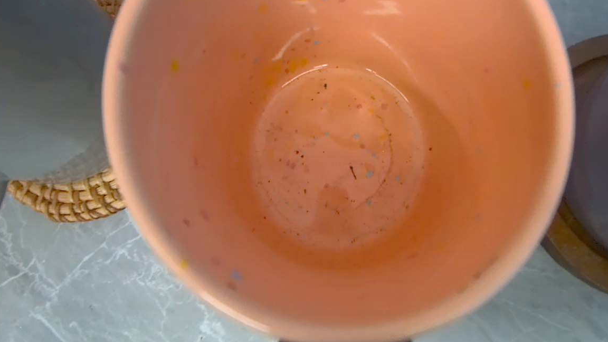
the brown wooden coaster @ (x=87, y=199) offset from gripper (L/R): left: 5 inches
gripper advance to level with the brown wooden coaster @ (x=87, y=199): 3 inches
